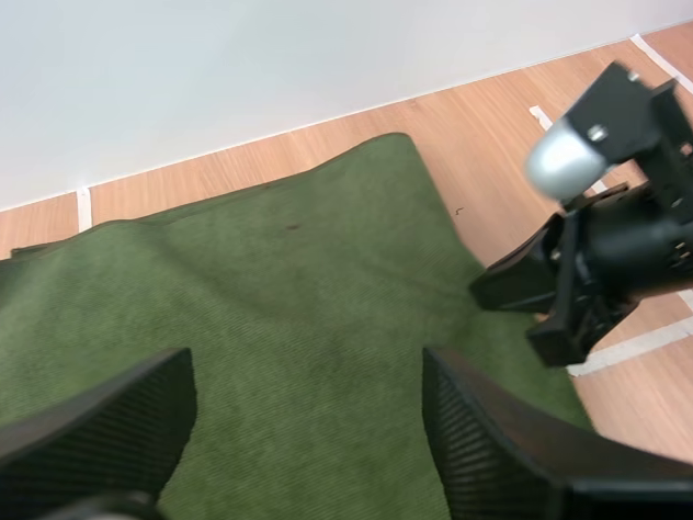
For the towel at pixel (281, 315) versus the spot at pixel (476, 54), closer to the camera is the towel at pixel (281, 315).
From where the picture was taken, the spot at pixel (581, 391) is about 291 millimetres away.
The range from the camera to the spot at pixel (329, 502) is 261 millimetres.
